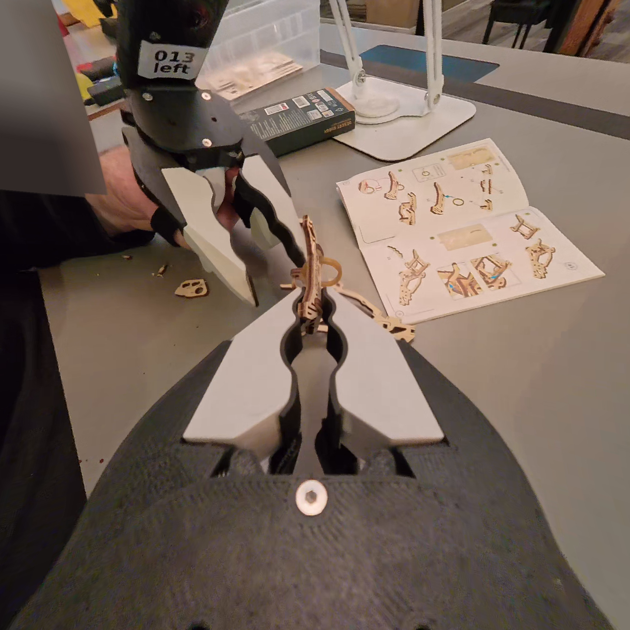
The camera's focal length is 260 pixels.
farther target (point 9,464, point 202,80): point 202,80
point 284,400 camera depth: 7.3 cm
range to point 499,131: 31.9 cm
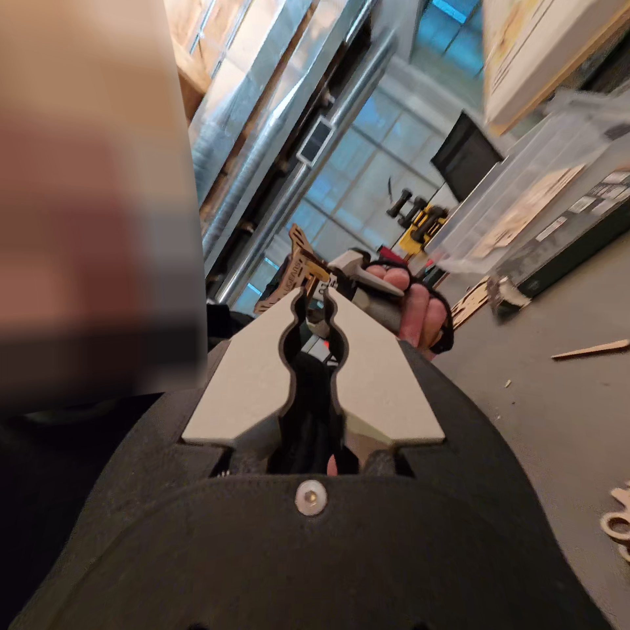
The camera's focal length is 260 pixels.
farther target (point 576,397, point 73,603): point 576,397
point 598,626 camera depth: 3.9 cm
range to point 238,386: 7.6 cm
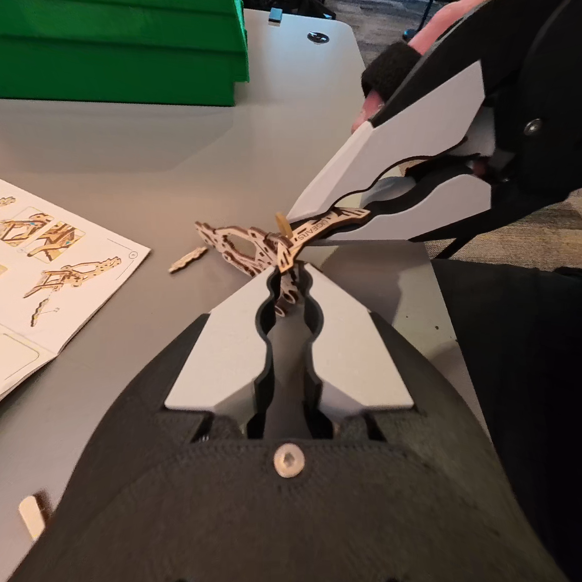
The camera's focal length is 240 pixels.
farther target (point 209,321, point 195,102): point 195,102
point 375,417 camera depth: 6.1 cm
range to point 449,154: 12.5 cm
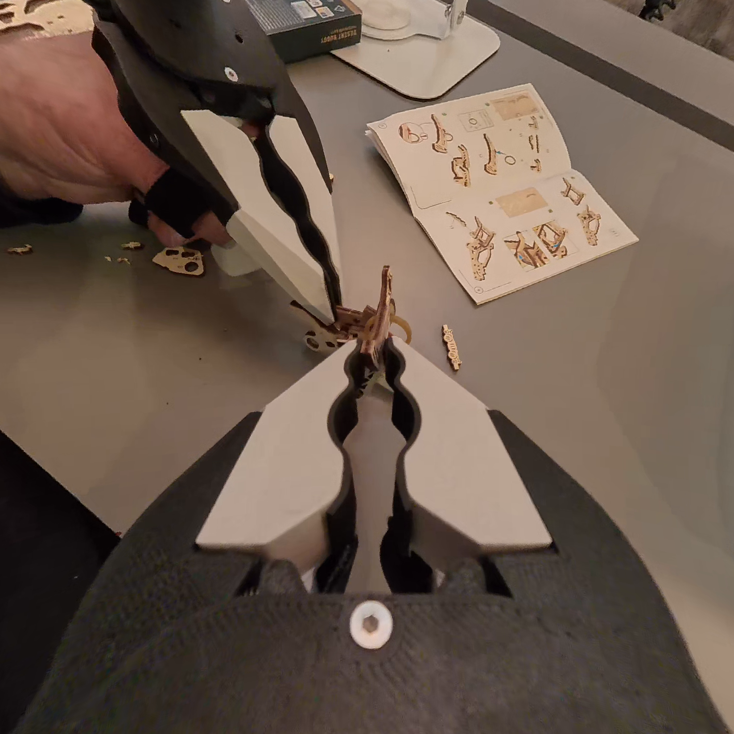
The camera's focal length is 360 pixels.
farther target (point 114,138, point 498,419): point 114,138
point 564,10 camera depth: 44.6 cm
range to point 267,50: 18.2 cm
